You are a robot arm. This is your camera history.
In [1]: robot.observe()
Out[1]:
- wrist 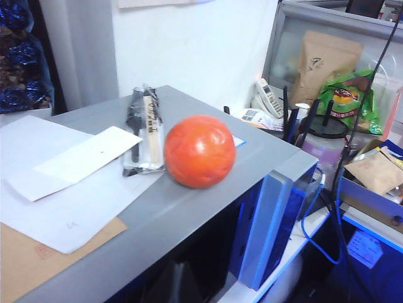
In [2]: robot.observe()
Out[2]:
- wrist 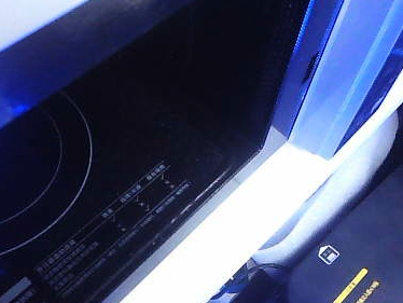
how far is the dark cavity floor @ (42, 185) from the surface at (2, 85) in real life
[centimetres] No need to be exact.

21 cm

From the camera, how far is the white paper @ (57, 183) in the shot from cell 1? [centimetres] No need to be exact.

29 cm

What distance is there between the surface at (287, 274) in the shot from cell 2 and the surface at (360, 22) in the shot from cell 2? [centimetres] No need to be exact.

42 cm

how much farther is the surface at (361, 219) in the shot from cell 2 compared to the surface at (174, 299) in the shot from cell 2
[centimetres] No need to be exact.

34 cm

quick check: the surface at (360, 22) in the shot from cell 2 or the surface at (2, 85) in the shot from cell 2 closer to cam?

the surface at (2, 85) in the shot from cell 2

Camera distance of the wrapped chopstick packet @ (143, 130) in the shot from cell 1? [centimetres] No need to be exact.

38 cm

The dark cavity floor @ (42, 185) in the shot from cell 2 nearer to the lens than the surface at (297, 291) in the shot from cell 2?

yes

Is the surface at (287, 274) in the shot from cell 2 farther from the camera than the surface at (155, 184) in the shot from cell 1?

yes

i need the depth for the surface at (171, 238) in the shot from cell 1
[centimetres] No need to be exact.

26 cm

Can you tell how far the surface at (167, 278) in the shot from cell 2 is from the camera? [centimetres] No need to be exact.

32 cm

